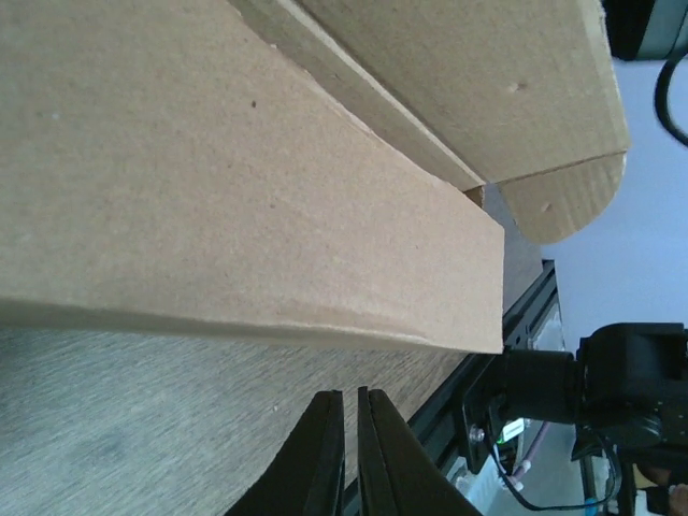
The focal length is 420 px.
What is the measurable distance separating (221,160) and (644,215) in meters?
0.664

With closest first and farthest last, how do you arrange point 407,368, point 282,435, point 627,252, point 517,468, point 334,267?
1. point 334,267
2. point 282,435
3. point 407,368
4. point 517,468
5. point 627,252

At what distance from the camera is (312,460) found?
2.47 inches

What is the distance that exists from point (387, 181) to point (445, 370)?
256 mm

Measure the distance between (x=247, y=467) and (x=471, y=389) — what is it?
217 millimetres

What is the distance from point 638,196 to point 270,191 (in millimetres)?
650

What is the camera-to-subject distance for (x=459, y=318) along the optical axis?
13.6cm

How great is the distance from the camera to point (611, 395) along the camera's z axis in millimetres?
308

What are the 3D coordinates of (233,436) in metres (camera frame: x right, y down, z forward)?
(-0.047, 0.071, 0.171)

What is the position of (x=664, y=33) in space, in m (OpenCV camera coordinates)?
(0.082, -0.059, 0.108)

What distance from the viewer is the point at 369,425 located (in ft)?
0.244

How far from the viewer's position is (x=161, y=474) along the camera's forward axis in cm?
14.6

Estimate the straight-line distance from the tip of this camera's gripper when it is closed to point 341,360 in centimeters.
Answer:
13.6

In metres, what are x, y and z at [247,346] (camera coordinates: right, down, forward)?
(-0.043, 0.036, 0.180)

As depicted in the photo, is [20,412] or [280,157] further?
[20,412]

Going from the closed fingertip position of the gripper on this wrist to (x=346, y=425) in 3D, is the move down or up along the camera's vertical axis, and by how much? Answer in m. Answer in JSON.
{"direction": "down", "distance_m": 0.055}

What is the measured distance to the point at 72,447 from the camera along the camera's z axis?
12.5cm

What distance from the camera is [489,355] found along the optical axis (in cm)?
38.7

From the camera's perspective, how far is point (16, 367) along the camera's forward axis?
116mm

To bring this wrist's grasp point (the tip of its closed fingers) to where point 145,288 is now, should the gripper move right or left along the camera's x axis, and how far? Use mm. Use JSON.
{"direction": "left", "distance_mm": 28}

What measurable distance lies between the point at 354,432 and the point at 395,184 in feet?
0.560

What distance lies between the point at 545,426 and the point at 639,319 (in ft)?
0.763

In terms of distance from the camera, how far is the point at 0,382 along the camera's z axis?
113 mm

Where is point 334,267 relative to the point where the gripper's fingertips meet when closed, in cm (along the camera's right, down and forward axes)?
(-0.3, -3.4, -0.6)

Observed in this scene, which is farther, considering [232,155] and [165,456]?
[165,456]

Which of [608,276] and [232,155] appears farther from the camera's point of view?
[608,276]

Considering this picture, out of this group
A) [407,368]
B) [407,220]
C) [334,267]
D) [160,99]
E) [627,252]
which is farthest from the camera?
[627,252]
